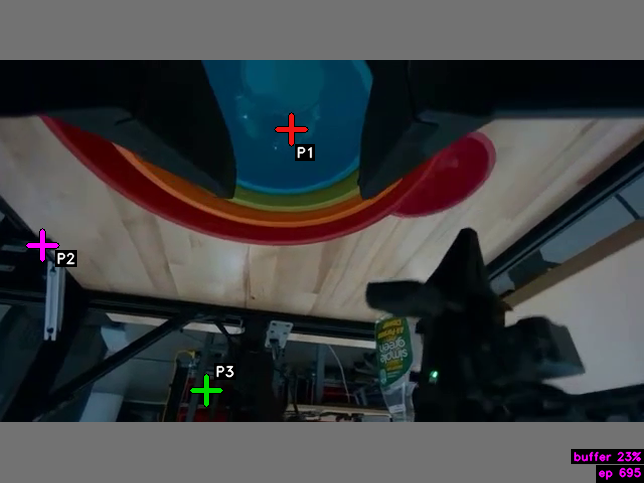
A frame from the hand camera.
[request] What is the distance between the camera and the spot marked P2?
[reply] About 20.6 in.
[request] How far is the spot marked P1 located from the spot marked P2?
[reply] roughly 19.5 in
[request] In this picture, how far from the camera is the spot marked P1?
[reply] The depth is 11.4 in.
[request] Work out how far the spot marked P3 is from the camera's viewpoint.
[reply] That's 123.0 in.
